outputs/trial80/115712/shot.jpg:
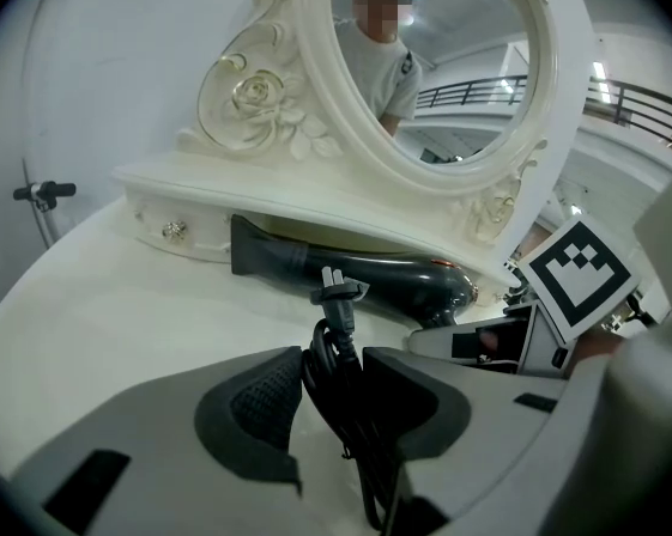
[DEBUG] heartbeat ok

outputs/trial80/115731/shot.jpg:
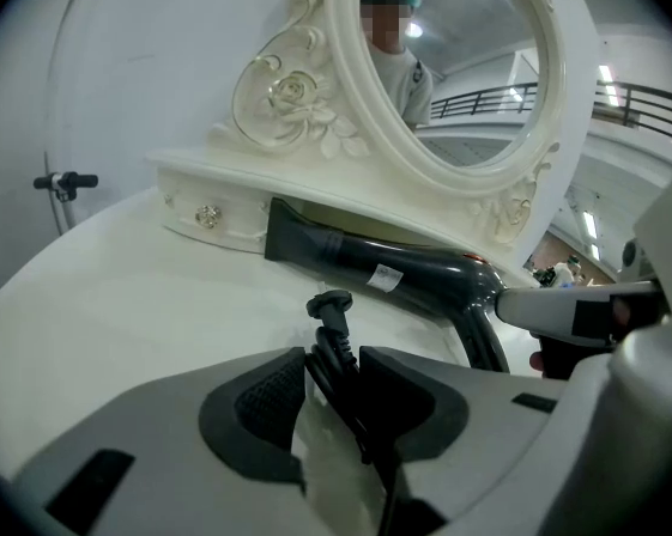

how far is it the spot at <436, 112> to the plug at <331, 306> 558 centimetres
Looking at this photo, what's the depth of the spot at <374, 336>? 18 centimetres
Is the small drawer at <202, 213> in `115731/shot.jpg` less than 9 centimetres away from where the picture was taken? no
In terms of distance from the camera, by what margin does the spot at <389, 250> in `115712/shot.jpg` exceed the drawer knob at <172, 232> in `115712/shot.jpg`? 8 centimetres
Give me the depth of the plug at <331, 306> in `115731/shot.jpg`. 11 centimetres
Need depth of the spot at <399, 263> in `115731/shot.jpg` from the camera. 17 centimetres
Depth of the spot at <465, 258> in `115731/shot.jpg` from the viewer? 18 centimetres
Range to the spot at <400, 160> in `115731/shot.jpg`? 25 centimetres
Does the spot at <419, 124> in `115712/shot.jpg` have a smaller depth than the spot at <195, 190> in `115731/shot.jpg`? no
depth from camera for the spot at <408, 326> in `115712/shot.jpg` 24 centimetres
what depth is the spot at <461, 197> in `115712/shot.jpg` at 30 centimetres
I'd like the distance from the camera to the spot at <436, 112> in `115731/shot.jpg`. 328 centimetres
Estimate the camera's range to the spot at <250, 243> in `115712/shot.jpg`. 16 centimetres
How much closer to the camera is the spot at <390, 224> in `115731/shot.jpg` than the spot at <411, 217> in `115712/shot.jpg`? 12 centimetres
